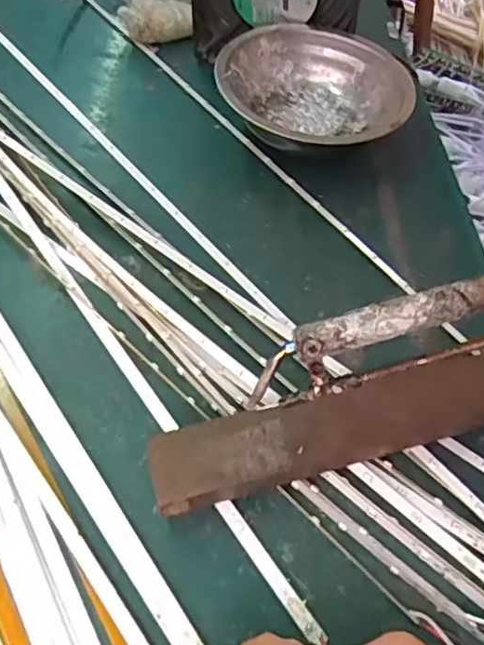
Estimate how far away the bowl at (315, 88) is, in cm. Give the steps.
Opposite edges: (212, 67), (415, 108)
True span ≈ 13.9 cm
Apparent span = sqrt((415 - 212)^2 + (108 - 67)^2) = 207 px
Focal length ≈ 610 px
Depth = focal length * true span / apparent span = 610 * 13.9 / 207 = 41.0 cm
